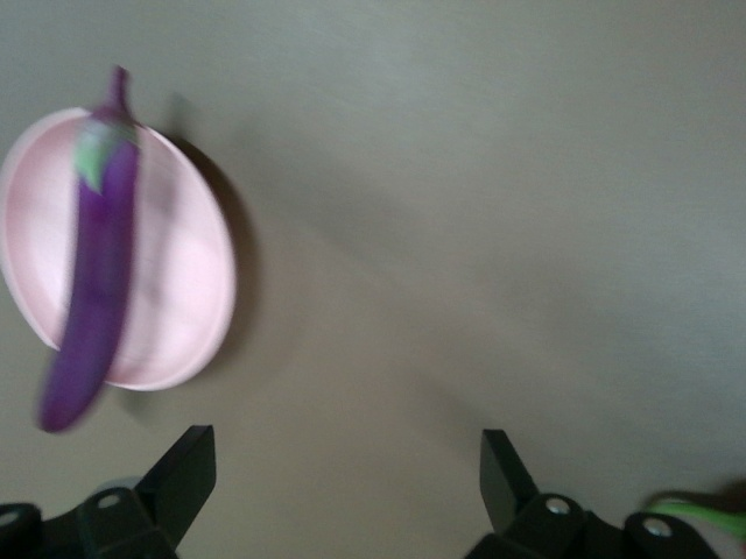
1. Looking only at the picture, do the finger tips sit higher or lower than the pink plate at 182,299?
Lower
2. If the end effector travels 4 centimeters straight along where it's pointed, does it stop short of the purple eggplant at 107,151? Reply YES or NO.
YES
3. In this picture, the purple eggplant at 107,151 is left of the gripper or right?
Left
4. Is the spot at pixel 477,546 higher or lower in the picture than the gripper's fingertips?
Lower
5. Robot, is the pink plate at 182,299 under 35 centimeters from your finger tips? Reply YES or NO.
YES
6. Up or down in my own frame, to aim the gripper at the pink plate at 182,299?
Up
